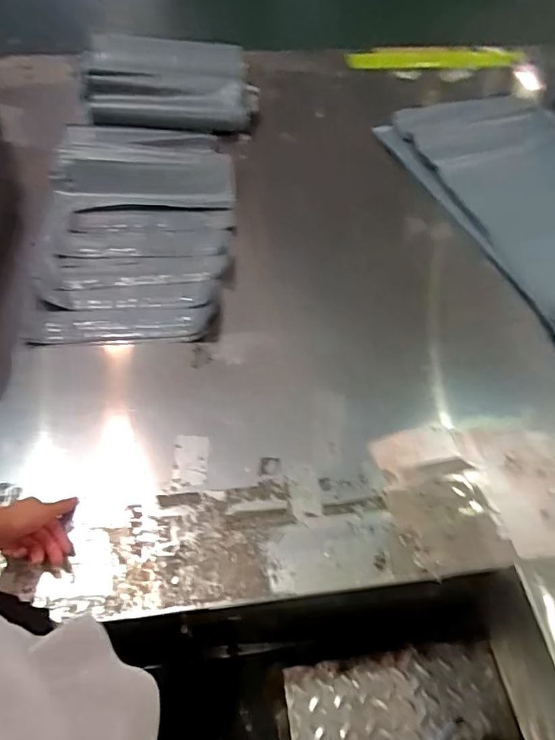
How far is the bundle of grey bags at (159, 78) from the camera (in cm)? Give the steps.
Endpoints: (82, 78), (254, 89)
Actual span ≈ 40.5 cm
Span in the image = sqrt((254 - 82)^2 + (89 - 78)^2) = 172 px
Focal length ≈ 520 px
Depth = focal length * actual span / span in the image = 520 * 40.5 / 172 = 122.4 cm
